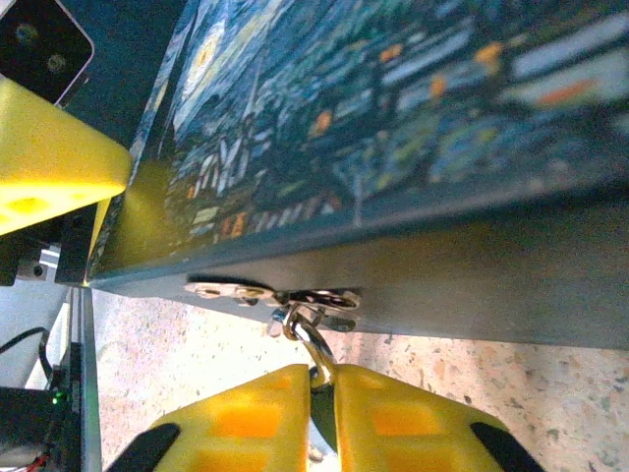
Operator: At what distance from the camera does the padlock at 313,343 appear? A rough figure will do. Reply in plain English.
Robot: The image puts the padlock at 313,343 at a depth of 88 mm.
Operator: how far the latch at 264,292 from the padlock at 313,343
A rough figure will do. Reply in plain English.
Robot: The straight-line distance between the latch at 264,292 and the padlock at 313,343 is 28 mm.
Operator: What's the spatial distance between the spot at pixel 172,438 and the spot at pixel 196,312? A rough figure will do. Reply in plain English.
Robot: Straight-line distance, the spot at pixel 172,438 to the spot at pixel 196,312: 177 mm.
